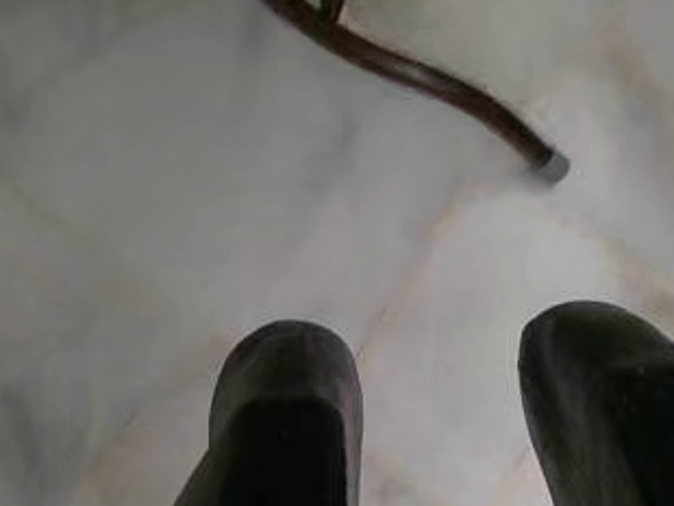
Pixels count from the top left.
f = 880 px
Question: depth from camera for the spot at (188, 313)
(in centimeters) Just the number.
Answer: 68.6

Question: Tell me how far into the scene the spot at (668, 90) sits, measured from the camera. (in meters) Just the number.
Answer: 0.805

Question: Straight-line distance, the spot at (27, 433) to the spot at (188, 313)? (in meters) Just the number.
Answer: 0.151

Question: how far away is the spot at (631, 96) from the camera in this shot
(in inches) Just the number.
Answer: 31.4

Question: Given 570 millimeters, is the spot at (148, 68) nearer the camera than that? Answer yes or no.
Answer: No.

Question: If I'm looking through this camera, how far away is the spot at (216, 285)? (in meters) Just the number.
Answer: 0.694

